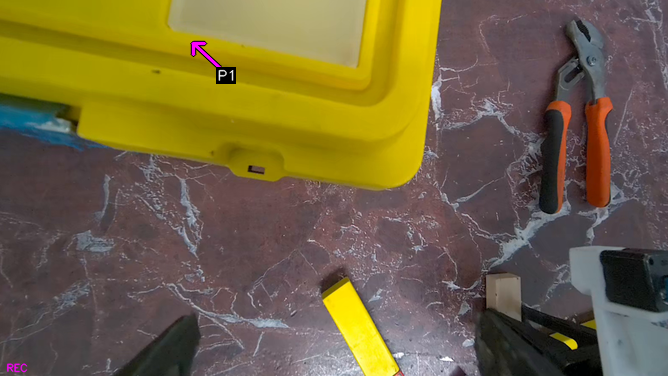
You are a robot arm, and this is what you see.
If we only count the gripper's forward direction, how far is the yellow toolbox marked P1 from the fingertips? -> 4.4 centimetres
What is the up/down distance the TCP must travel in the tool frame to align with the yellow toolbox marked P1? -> Up by 7.9 centimetres
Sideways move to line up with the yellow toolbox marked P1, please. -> Left by 4.9 centimetres
